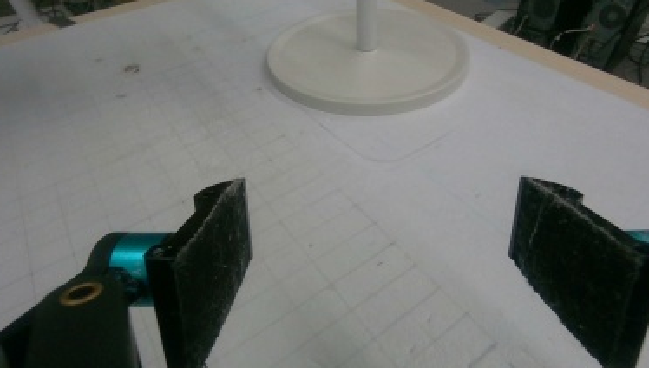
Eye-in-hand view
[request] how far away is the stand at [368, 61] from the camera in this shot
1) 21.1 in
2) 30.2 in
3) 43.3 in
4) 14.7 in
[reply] 4
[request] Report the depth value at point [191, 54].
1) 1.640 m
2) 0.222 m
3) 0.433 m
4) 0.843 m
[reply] 3
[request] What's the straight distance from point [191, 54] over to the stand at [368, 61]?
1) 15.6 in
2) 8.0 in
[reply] 2
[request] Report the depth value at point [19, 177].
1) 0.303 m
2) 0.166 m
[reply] 1
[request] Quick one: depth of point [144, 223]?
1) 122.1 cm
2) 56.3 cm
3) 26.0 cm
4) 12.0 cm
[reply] 3
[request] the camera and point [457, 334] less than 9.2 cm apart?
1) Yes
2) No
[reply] 2
